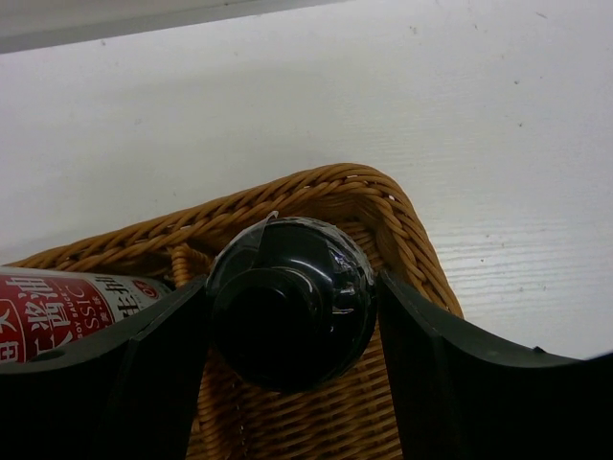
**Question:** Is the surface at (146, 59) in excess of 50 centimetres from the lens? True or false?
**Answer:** False

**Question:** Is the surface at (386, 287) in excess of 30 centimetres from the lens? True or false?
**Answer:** False

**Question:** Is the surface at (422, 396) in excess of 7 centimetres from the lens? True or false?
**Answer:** True

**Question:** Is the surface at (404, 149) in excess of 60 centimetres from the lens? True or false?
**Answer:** False

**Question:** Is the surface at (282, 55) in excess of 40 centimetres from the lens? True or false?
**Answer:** False

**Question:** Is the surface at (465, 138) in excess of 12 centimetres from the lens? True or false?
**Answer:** True

